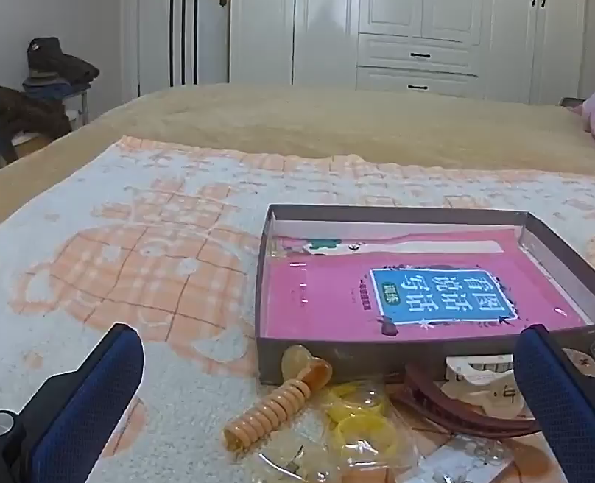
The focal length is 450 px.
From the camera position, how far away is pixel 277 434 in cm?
24.9

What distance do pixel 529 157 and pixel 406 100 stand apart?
2.334 ft

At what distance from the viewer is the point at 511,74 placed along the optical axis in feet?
8.424

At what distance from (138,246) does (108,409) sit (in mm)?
388

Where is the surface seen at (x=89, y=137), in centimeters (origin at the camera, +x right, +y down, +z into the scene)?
(-46.1, -22.1, 90.8)

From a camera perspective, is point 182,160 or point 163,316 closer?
point 163,316

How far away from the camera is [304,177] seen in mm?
669

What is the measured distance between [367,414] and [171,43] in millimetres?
3398

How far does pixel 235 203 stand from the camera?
1.867 feet

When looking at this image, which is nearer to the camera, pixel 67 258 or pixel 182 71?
pixel 67 258

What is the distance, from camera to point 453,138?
3.241 ft

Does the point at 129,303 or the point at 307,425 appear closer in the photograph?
the point at 307,425

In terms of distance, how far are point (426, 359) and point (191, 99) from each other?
128.6 centimetres

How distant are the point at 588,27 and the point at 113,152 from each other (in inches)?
119.42

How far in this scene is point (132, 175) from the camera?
65.0cm

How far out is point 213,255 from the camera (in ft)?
1.456

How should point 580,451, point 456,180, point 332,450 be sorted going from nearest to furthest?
point 580,451 < point 332,450 < point 456,180

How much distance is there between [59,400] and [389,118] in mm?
1183

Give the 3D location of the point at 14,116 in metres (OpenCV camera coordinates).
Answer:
(-1.073, -0.443, 1.420)

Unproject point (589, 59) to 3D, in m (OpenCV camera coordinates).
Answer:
(1.933, -1.184, 2.381)

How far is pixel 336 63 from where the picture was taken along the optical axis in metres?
2.642

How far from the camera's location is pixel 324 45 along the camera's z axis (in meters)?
2.596

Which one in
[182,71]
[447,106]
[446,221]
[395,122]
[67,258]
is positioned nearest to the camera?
[67,258]
